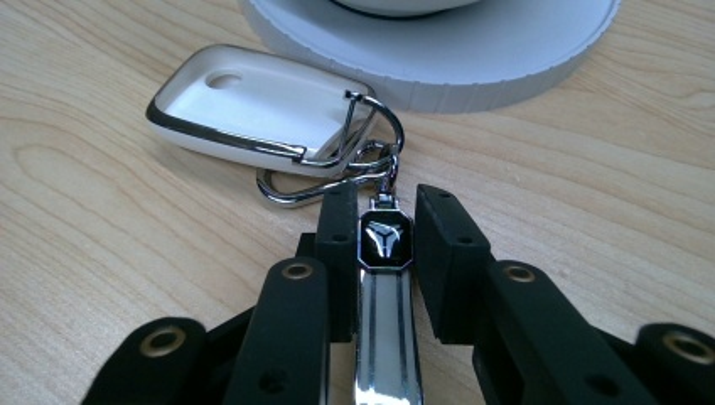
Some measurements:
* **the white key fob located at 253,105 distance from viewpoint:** 119 mm
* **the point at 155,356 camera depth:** 56 mm
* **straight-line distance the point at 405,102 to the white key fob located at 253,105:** 53 mm
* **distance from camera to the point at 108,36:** 145 mm
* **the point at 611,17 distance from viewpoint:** 143 mm
